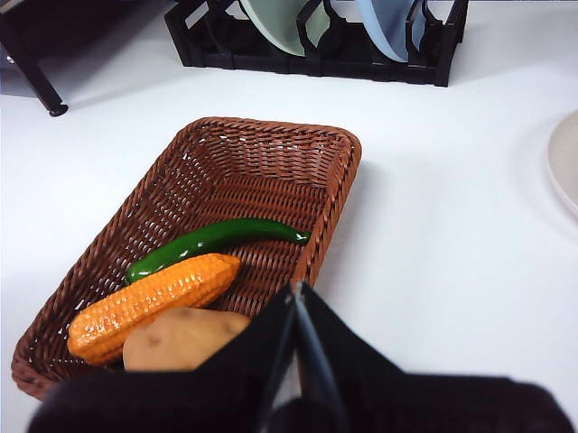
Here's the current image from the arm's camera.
**Going by depth from the camera, is the bumpy orange corn at (149, 302) the nearer one relative to the green cucumber at (218, 240)?
1. No
2. Yes**
2

**Now determine: the tan potato at (181, 338) or point (319, 208), which is farther from the camera?
1. point (319, 208)
2. the tan potato at (181, 338)**
1

**Can you tell if the basket at (272, 158) is more than 20 centimeters away from the camera?
1. No
2. Yes**
2

**please estimate depth for point (129, 211)
1. 37 centimeters
2. 19 centimeters**
1

